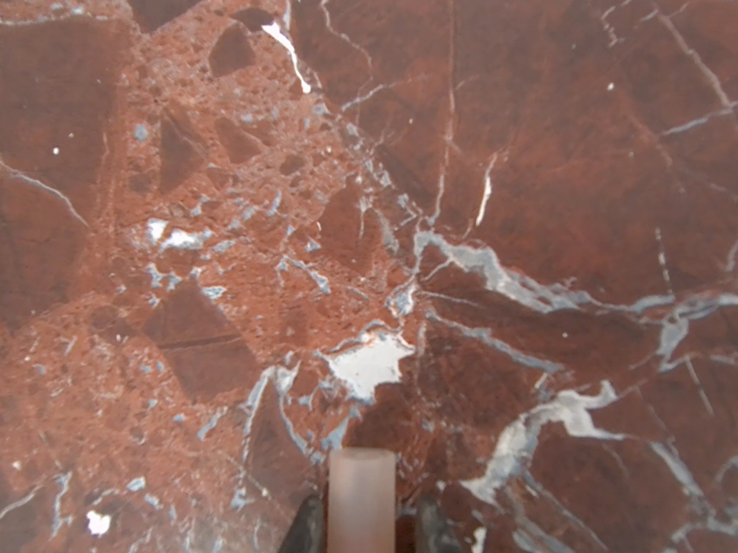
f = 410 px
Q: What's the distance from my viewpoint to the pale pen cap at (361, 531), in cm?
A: Around 8.7 cm.
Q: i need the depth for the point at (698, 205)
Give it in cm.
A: The point at (698, 205) sits about 10.9 cm away.
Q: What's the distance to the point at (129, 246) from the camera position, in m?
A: I'd estimate 0.116 m.
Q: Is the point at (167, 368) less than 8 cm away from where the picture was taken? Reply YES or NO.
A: NO
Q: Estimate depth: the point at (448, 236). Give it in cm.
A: Its depth is about 11.1 cm.
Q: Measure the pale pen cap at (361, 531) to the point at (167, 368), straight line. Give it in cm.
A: Estimated: 6.3 cm.
